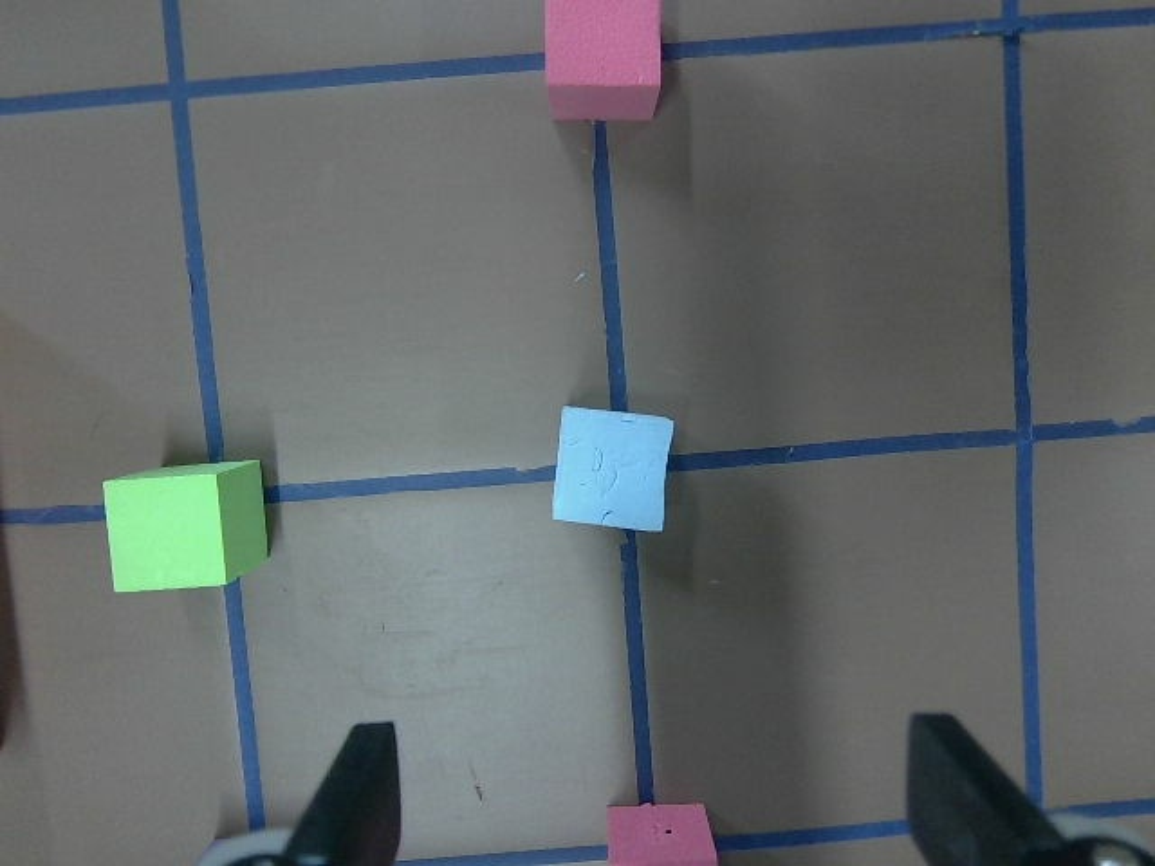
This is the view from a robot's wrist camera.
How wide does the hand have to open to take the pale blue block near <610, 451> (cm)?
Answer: 5.8 centimeters
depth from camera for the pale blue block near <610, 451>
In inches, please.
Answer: 18.0 inches
